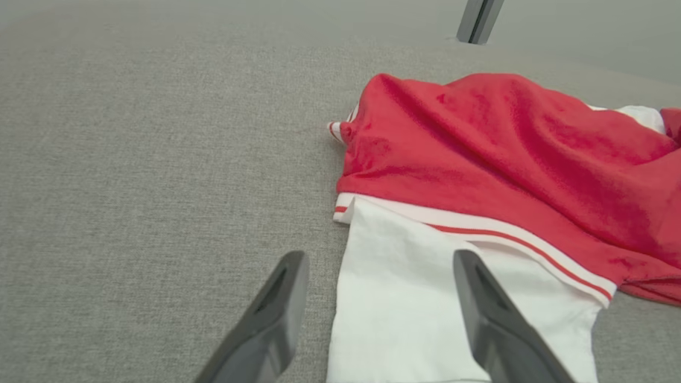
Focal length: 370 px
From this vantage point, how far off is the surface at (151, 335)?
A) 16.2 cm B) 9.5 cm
A
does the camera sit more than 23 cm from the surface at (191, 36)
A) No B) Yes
B
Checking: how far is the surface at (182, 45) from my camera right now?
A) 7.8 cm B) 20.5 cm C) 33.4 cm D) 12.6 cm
C
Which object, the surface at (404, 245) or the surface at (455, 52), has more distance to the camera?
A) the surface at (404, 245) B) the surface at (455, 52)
B
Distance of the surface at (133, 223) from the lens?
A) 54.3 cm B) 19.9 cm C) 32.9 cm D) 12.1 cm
B
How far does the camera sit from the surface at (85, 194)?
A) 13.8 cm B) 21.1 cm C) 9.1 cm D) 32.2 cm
B
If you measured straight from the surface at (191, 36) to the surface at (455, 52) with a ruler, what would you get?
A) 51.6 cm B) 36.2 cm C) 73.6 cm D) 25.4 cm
D
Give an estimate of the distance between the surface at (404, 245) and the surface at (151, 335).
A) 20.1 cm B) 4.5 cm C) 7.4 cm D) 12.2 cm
D
